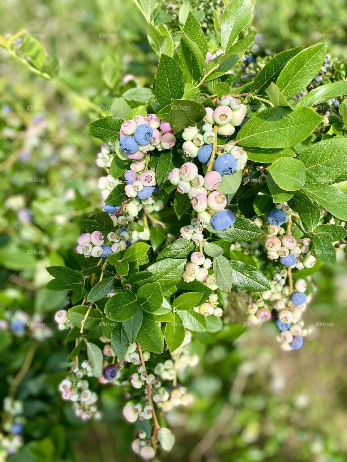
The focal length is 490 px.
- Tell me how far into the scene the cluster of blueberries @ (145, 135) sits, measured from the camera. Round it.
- about 12 in
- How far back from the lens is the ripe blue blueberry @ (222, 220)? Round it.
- about 11 in
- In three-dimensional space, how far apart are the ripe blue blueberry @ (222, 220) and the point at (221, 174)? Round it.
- about 1 in
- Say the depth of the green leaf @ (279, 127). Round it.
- about 11 in
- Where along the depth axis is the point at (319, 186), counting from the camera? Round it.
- about 12 in
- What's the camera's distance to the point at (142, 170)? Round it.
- about 13 in
